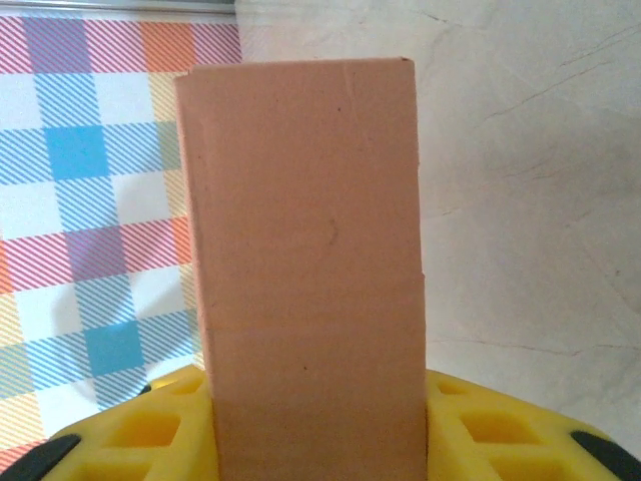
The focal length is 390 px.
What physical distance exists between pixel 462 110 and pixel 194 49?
65.2 centimetres

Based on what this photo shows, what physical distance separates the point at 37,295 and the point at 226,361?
0.738m

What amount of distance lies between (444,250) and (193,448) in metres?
0.221

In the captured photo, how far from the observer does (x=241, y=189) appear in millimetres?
69

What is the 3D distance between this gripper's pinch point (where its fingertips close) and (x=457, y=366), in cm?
19.6

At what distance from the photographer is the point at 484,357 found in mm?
234

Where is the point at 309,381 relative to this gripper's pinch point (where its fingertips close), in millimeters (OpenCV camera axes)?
(-3, -9, -19)

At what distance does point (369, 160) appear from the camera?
6.8 cm

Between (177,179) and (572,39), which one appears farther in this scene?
(177,179)

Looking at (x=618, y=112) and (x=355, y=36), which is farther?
(x=355, y=36)

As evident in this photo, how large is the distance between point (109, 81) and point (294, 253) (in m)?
0.756

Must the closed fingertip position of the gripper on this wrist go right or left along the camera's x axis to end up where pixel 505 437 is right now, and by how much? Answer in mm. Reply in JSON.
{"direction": "right", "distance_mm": 33}

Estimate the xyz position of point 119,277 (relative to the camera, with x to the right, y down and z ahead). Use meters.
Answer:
(-0.350, 0.063, 0.698)

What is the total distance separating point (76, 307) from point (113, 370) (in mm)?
131

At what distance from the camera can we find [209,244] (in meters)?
0.070

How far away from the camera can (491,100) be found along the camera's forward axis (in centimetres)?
20.0

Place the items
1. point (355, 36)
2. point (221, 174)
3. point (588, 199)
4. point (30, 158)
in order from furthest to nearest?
point (30, 158)
point (355, 36)
point (588, 199)
point (221, 174)

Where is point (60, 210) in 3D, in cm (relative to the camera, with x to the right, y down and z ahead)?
(-43.2, -5.2, 66.1)

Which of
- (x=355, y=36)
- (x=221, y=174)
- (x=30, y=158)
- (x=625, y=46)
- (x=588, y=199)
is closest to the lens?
(x=221, y=174)

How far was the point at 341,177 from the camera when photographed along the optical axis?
0.225 ft

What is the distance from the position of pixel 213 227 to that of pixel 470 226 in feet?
0.629

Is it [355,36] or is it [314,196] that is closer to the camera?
[314,196]

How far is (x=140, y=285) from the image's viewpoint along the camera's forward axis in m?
0.711

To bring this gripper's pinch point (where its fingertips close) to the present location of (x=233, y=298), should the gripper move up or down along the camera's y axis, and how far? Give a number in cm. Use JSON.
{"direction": "up", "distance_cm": 2.5}

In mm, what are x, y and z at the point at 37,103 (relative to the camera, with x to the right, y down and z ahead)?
(-458, -227, 641)

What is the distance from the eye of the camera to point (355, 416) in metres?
0.075

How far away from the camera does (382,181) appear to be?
0.227ft
